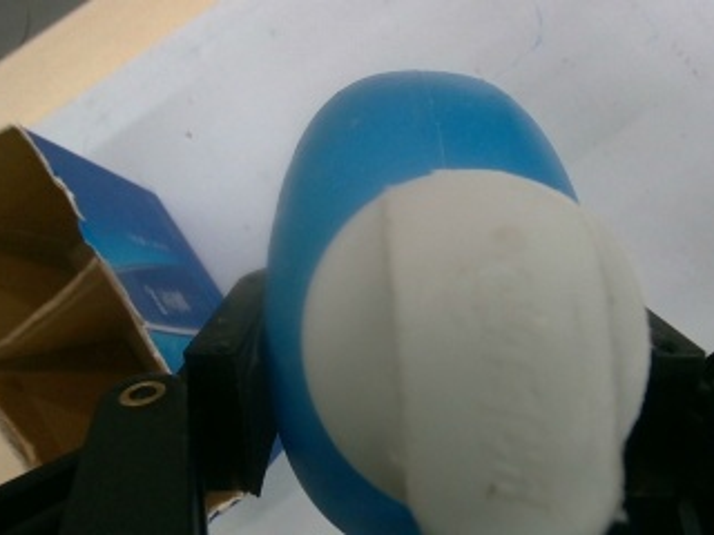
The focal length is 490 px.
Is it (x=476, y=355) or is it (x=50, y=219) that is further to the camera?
(x=50, y=219)

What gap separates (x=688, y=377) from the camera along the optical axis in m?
0.071

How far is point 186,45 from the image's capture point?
0.454 meters

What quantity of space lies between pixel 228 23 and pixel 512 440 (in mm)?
487

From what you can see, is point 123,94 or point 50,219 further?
point 123,94

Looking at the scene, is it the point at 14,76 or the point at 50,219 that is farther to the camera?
the point at 14,76

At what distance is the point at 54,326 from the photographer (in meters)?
0.305

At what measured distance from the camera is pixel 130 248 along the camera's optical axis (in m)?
0.317

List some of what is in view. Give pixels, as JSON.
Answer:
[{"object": "bottle", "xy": [436, 335]}]

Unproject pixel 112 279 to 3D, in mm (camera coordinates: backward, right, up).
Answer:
(-273, -136, -7)

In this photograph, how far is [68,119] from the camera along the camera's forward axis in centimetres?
46.2

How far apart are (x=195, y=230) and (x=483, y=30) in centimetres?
31.4

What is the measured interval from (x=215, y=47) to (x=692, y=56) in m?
0.426

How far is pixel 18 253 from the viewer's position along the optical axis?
0.381 metres

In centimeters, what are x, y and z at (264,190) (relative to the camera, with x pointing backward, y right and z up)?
(-43.6, -8.3, 6.9)

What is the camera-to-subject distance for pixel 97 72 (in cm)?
47.2

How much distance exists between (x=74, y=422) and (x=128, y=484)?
0.317 metres

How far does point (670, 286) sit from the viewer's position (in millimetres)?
401
